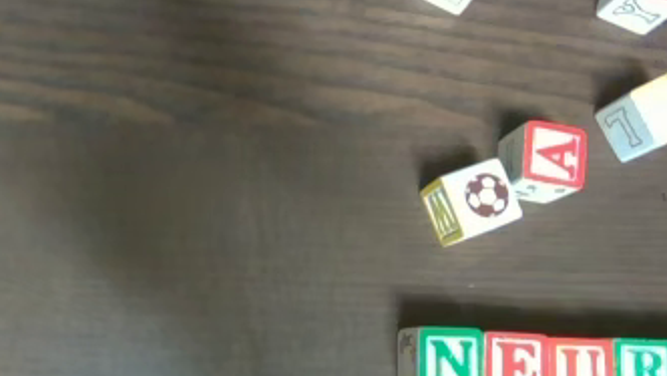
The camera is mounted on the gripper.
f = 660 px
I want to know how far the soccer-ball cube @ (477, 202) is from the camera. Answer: It's roughly 29.7 cm from the lens.
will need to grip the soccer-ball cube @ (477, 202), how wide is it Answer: Somewhere near 3.9 cm.
